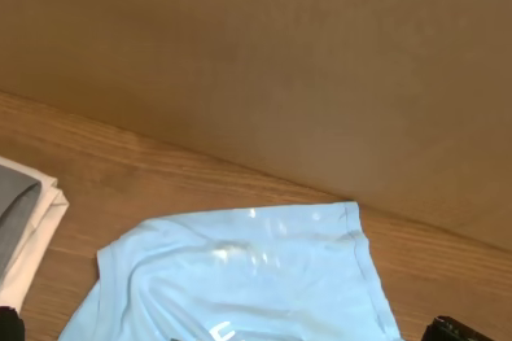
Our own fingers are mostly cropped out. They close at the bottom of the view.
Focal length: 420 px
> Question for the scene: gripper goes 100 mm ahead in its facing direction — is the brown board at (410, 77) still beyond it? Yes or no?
yes
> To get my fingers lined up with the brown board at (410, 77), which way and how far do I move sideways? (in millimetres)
151 mm right
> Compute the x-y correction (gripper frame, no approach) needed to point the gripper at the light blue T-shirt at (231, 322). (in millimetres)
5 mm right and 254 mm down
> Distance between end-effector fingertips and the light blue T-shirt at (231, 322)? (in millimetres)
about 365 mm
